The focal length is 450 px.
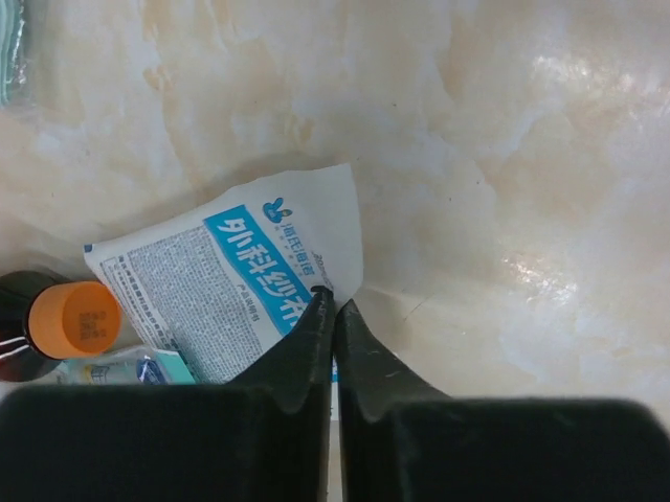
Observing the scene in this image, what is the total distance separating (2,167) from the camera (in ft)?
0.588

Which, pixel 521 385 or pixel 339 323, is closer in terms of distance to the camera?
pixel 339 323

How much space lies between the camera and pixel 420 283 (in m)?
0.153

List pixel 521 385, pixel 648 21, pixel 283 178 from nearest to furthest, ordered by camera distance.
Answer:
pixel 648 21, pixel 283 178, pixel 521 385

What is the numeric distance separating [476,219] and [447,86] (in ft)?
0.132

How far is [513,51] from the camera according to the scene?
116 millimetres

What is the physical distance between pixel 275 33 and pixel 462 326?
0.111 metres

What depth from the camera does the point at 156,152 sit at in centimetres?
15.7

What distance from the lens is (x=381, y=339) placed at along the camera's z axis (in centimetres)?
16.8

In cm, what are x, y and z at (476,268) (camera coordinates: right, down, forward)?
(4.6, 0.6, 14.6)

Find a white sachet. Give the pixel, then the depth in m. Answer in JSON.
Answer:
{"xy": [227, 277], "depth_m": 0.154}

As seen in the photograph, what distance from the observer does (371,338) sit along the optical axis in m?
0.106

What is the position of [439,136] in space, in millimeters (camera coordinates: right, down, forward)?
(30, -33, 131)

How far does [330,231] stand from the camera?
0.457 ft

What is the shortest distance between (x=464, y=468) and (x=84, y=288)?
0.173 meters

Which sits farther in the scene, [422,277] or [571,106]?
[422,277]

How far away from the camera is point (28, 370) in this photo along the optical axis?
0.569 ft

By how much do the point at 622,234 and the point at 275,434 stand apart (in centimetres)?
12.8
